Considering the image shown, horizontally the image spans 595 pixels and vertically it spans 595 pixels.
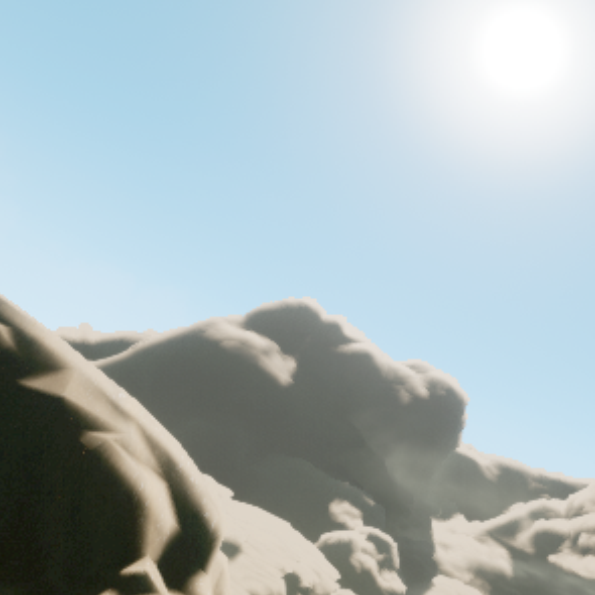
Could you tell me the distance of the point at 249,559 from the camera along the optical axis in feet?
126

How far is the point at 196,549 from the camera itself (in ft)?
21.1

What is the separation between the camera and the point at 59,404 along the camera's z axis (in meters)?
5.52

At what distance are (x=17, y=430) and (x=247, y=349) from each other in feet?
236

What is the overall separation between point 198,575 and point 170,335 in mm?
75154

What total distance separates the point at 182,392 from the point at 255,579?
3948 centimetres

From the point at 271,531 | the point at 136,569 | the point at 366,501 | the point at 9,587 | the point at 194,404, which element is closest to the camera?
the point at 9,587

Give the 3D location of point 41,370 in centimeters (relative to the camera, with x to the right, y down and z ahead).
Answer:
(-203, 61, 570)

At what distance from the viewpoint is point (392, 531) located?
74.0 metres

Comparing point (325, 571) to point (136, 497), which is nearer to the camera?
point (136, 497)

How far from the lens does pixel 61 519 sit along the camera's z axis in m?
5.31

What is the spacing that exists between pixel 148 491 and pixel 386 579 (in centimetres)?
5388

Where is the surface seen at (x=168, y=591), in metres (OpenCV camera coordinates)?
(-1.05, 2.53, 5.74)

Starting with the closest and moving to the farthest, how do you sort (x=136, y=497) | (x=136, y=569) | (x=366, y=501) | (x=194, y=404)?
1. (x=136, y=569)
2. (x=136, y=497)
3. (x=366, y=501)
4. (x=194, y=404)

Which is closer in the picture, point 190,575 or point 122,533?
point 122,533

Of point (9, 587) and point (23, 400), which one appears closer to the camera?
point (9, 587)

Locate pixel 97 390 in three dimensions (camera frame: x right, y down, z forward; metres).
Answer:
(-1.67, 0.82, 5.95)

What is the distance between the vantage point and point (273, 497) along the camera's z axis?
64884mm

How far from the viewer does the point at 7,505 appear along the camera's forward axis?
5.06 metres

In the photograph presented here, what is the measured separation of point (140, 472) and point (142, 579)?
2.88ft

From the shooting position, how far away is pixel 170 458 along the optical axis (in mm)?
6488

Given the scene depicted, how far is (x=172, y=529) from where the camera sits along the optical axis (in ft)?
20.1

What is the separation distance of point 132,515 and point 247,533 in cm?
3733
